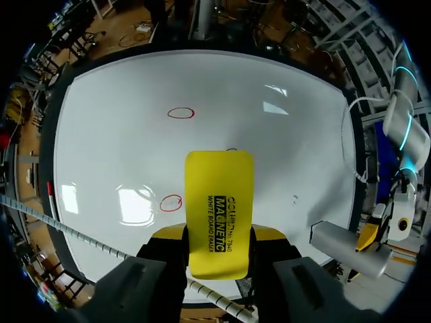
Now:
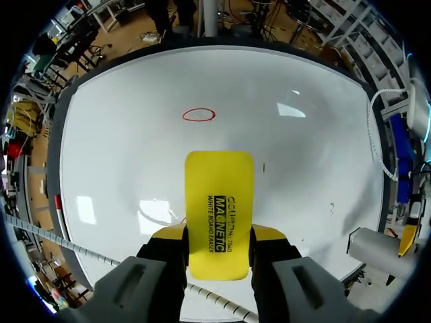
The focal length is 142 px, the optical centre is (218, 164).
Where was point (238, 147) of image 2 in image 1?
[214, 144]
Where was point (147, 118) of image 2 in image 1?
[136, 114]
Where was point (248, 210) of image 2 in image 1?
moved
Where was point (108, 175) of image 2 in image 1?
[100, 164]
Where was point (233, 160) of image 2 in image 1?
moved
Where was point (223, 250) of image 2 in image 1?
moved
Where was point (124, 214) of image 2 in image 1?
[113, 201]
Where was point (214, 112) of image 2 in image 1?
[194, 111]
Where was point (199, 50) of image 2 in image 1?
[189, 51]
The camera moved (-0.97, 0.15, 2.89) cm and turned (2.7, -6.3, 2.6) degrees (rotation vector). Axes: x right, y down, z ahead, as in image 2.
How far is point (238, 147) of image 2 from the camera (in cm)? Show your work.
Same point in image 1: (214, 144)
Lens distortion: small
Without the rotation = (214, 144) rotated by (-2.7, 6.3, -2.6) degrees = (229, 151)
Parallax in x = 229 - 238 = -9 px, too small to triangulate
Depth ≈ 19.2 cm
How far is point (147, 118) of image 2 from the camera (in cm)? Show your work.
Same point in image 1: (136, 114)
Lens distortion: too large to triangulate
Depth ≈ 19.2 cm
